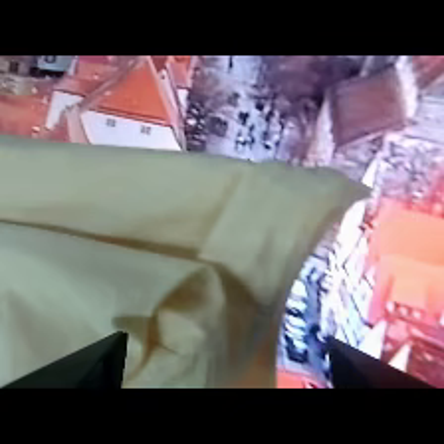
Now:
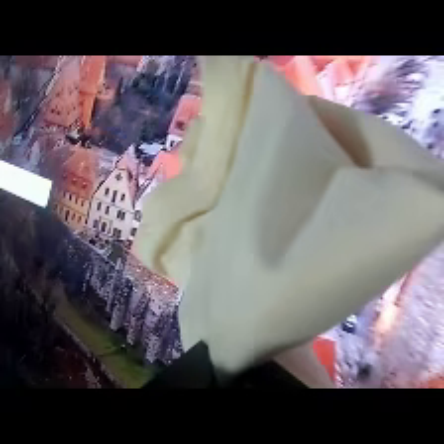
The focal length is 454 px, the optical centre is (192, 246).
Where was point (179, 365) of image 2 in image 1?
on the gripper
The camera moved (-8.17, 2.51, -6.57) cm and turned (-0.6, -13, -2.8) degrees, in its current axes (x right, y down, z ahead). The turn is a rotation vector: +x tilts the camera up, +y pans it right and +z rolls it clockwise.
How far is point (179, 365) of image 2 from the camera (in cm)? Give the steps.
Match in image 1: it moves with the camera, so can't triangulate
Depth: about 12.8 cm
